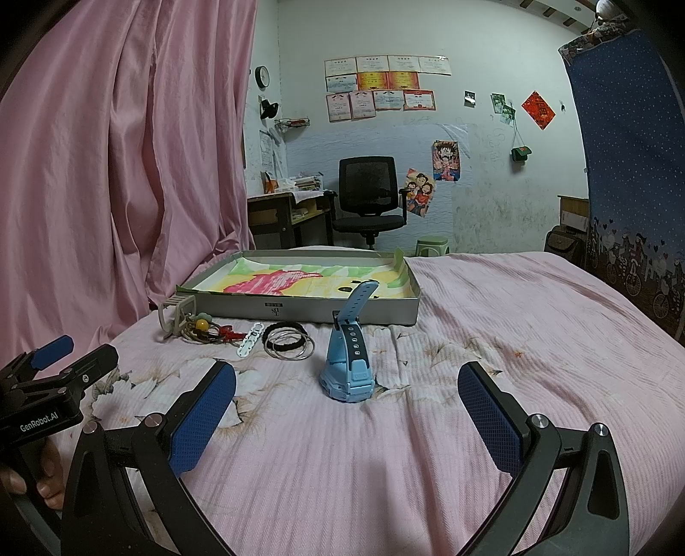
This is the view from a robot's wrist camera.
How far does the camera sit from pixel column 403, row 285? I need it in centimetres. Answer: 41.8
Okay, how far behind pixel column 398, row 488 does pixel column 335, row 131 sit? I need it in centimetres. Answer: 187.0
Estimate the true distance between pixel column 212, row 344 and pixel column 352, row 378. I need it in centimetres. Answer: 15.4
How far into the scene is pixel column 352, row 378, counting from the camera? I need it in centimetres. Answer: 20.4
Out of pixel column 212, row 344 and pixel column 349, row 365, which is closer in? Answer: pixel column 349, row 365
